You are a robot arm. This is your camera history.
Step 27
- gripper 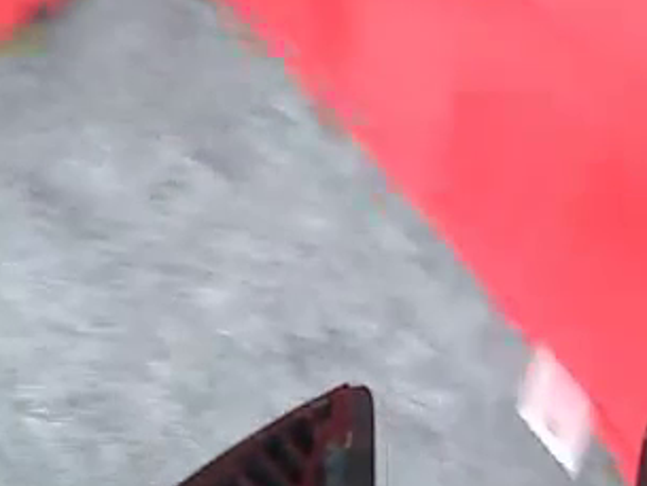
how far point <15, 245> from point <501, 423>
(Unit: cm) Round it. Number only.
10
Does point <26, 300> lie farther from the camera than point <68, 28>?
yes
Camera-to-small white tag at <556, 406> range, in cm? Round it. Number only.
20
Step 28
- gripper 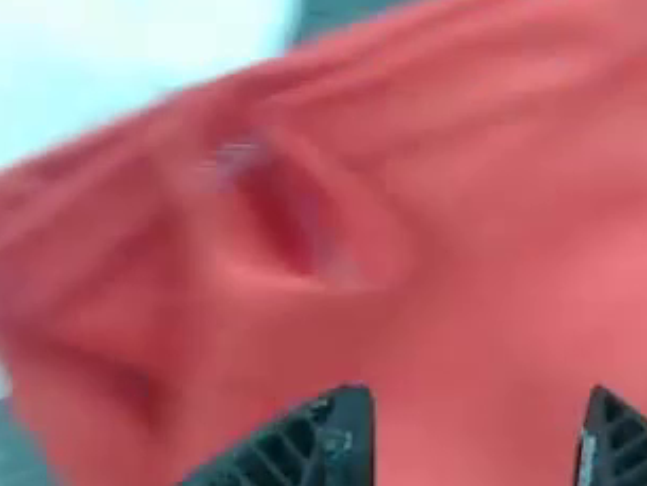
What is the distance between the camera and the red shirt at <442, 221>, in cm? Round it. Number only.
18
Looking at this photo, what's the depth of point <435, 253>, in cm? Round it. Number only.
18
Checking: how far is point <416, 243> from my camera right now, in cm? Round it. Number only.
18
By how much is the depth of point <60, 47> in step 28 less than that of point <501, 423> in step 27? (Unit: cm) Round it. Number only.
3
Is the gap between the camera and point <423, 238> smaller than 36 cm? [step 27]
yes
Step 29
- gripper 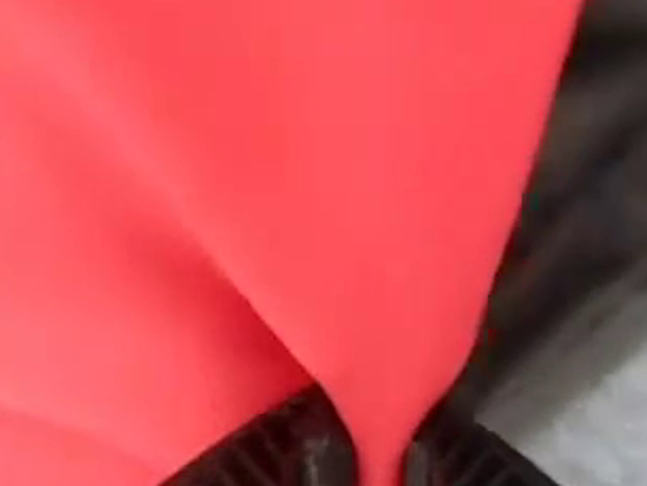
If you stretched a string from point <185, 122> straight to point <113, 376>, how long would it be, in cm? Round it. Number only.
4
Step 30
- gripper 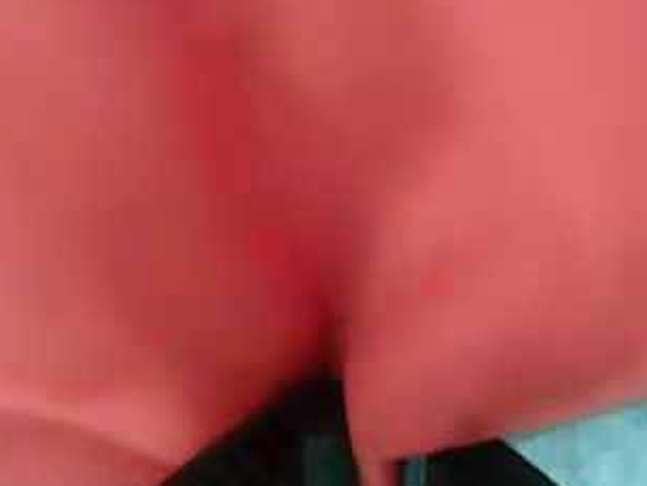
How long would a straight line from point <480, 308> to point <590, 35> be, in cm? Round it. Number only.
4
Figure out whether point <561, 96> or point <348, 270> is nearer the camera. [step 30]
point <561, 96>
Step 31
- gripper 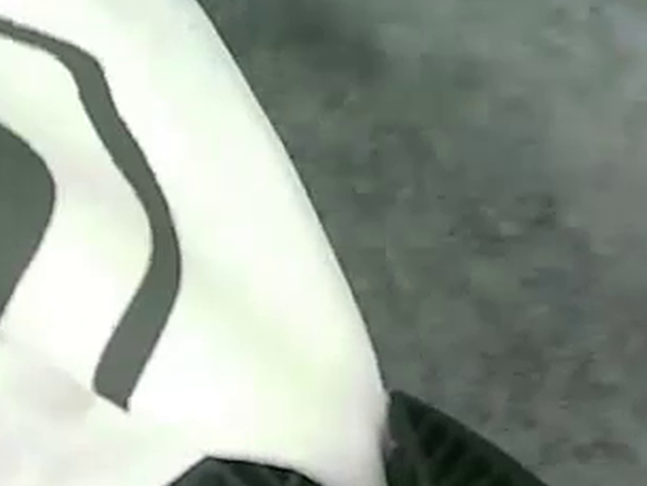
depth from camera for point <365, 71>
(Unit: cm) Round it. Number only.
22
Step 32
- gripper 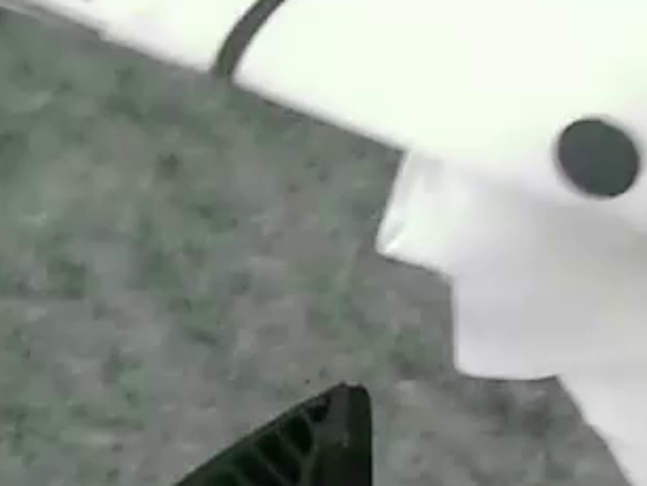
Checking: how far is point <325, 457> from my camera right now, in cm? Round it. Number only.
12
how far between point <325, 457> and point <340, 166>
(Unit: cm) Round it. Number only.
5
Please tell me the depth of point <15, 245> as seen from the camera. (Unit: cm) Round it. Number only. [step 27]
20
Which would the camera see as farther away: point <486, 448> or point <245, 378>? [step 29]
point <245, 378>
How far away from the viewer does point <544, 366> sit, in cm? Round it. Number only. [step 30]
12
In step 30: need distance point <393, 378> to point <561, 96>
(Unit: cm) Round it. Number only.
5
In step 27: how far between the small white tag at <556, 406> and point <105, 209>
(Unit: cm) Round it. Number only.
10
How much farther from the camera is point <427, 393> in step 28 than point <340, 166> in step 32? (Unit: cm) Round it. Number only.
4
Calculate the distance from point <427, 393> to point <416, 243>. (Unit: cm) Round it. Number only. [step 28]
3
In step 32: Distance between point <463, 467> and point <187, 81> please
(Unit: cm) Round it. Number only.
8
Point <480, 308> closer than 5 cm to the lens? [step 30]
no
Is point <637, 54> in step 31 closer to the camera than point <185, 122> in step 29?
no
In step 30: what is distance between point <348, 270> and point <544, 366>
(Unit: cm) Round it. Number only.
3
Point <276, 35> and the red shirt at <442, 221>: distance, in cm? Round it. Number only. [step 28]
5
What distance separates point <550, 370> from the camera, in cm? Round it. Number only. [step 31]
23
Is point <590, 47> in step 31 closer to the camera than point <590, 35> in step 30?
no
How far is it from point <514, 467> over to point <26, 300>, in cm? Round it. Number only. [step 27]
11
